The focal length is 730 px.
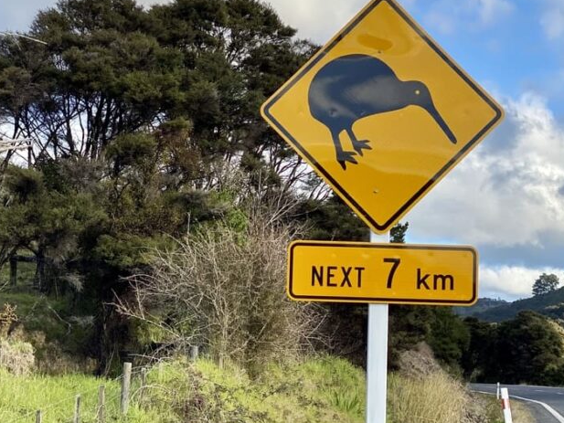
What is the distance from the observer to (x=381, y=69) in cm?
302

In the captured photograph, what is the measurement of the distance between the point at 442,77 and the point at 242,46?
27393mm

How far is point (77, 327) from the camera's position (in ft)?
82.4

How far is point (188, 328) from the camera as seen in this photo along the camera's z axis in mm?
14377

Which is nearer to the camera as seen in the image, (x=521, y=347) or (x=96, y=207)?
(x=96, y=207)

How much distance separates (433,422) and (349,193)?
46.5 ft

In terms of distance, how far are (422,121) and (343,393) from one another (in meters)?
14.9

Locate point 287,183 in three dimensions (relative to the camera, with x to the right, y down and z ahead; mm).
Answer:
(212, -1070, 27390)

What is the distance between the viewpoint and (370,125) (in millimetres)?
2967

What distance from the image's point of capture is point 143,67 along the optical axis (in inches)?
1013

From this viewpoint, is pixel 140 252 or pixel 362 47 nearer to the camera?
pixel 362 47

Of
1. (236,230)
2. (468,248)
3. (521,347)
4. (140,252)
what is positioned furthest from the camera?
(521,347)

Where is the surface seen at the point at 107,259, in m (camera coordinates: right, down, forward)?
(-5.17, 1.41, 21.80)

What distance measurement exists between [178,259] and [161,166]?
8.45 m

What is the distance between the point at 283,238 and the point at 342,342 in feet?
39.4

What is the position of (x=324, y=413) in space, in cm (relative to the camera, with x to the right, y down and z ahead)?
(82, 394, 1414)

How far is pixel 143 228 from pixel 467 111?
20.2 metres

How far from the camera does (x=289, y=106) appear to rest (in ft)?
9.89

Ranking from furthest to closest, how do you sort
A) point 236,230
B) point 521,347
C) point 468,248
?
point 521,347, point 236,230, point 468,248

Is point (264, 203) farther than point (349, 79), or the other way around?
point (264, 203)

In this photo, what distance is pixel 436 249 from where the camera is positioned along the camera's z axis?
2829mm

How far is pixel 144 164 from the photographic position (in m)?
23.8

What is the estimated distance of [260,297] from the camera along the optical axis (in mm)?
14236
